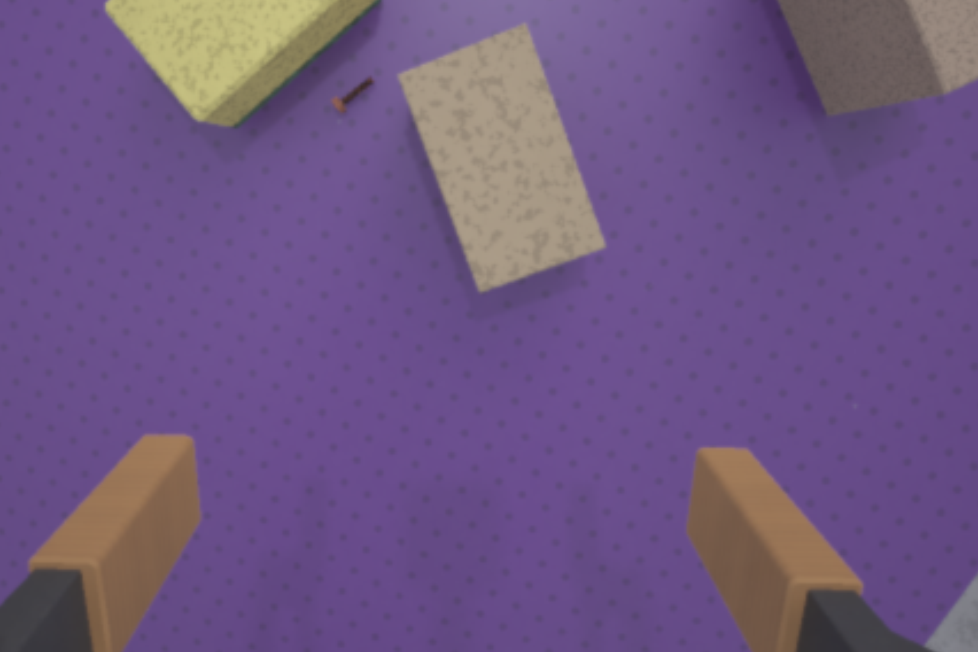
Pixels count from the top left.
Input: Relative to the hand, does the point at (588,189) fall on the left or right? Format: JSON
Output: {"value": "right"}
Input: How much should the hand move in the plane normal to the approach direction to point right at the box at pixel (501,159)? Give it in mm. Format: JSON Positive means right and up.
Output: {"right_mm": 20, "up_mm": 54}
Input: Across and up/down, how far is the bolt at pixel (352,95) from where the TCP is pointing? Give it in mm. Format: JSON Use signs: + is right and up.
Output: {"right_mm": -42, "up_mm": 77}
Input: For the point at (969,67), what's the left/right correction for the gripper? Give it in mm. Format: JSON Use signs: + is right.
Output: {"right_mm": 165}
Input: Please tell me the depth of the bolt at pixel (352,95) as seen from the camera. Give it in mm. Format: JSON
Output: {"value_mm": 259}
Input: How far to go forward till I'm level with the box at pixel (501,159)? Give it in mm. Format: JSON
Output: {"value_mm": 118}
